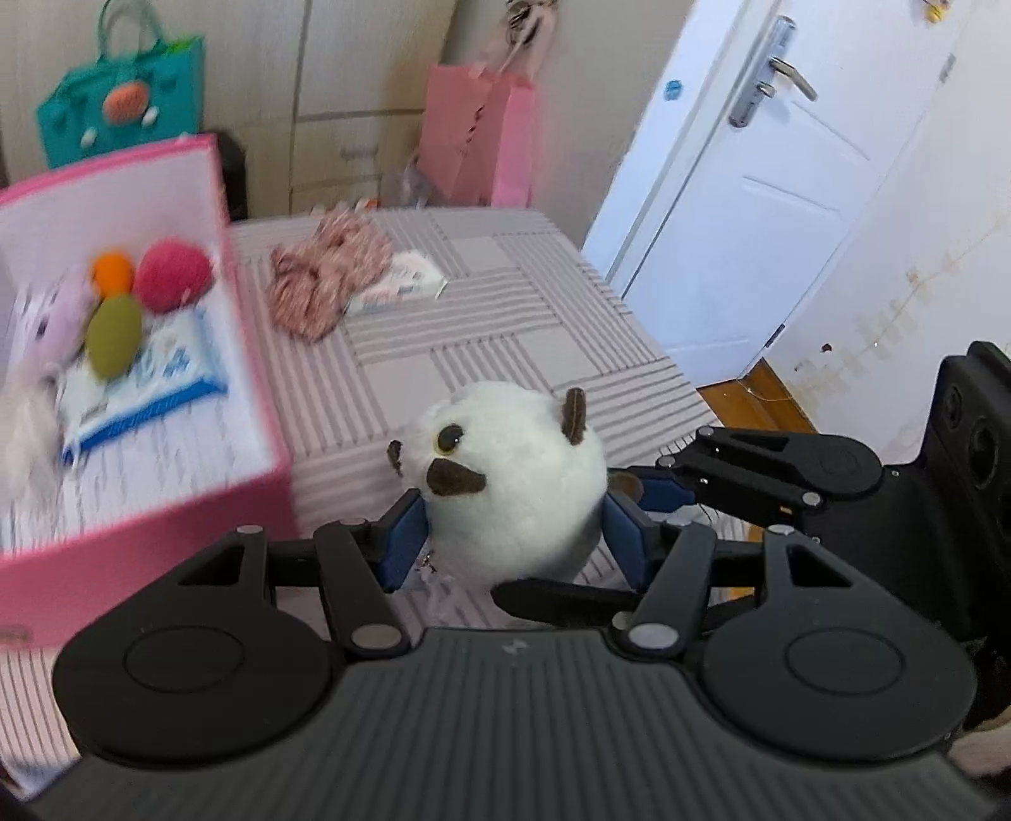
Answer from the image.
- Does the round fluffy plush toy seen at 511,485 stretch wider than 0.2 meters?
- No
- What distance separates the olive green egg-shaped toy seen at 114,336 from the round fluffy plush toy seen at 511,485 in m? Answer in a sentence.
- The vector from the olive green egg-shaped toy seen at 114,336 to the round fluffy plush toy seen at 511,485 has a length of 0.254 meters.
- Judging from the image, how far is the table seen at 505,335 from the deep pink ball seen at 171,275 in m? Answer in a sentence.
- A straight line from the table seen at 505,335 to the deep pink ball seen at 171,275 would be 0.264 meters long.
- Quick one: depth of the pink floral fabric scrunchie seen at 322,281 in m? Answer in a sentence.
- The image puts the pink floral fabric scrunchie seen at 322,281 at a depth of 0.289 meters.
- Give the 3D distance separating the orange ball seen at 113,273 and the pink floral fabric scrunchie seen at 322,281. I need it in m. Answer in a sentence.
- The orange ball seen at 113,273 and the pink floral fabric scrunchie seen at 322,281 sit about 0.172 meters from each other.
